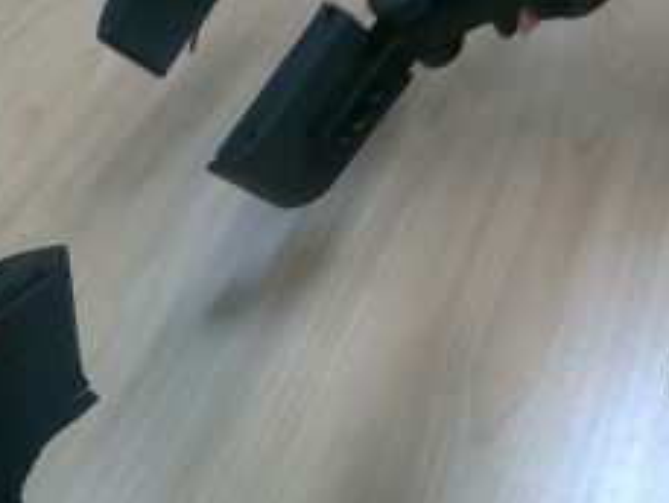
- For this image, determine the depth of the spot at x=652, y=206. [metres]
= 0.248
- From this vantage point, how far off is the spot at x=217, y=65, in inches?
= 11.5
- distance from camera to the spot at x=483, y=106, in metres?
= 0.276
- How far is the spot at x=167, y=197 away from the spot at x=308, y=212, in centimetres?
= 5.6
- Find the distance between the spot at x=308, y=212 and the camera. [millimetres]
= 247
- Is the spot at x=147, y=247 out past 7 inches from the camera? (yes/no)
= yes
